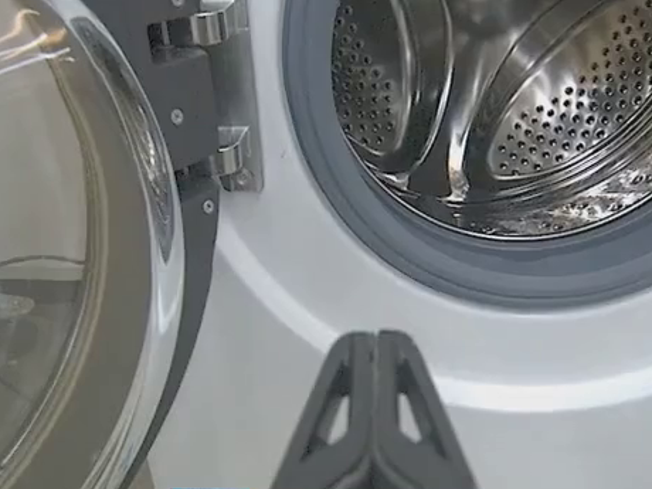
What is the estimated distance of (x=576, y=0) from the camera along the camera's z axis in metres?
0.714

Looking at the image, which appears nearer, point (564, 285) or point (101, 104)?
point (101, 104)

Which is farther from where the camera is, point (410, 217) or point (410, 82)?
point (410, 82)

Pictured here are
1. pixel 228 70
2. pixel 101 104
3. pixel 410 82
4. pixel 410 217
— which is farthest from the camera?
pixel 410 82

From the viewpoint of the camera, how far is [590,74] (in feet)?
2.362

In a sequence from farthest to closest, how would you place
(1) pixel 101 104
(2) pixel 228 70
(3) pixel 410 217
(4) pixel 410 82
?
(4) pixel 410 82, (3) pixel 410 217, (2) pixel 228 70, (1) pixel 101 104

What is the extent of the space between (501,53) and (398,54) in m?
0.111

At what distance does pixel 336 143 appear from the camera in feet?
1.458

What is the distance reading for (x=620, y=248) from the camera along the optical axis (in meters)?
0.473

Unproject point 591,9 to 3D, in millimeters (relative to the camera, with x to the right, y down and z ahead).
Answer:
(270, -240, 706)

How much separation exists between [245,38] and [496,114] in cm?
44.7

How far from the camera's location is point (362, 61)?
2.558ft

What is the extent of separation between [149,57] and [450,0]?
1.581 ft

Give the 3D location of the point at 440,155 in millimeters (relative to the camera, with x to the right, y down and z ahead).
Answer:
(135, -105, 829)

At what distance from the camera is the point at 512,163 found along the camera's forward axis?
2.593 ft

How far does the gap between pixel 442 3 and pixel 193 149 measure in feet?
1.498

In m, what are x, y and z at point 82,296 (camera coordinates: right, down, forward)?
(-0.108, 0.024, 0.317)

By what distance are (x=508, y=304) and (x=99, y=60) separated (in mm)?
336

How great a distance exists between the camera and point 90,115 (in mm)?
251

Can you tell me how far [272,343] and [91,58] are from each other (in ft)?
0.958

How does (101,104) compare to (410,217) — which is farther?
(410,217)

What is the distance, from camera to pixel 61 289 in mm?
313

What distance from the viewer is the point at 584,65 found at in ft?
2.372
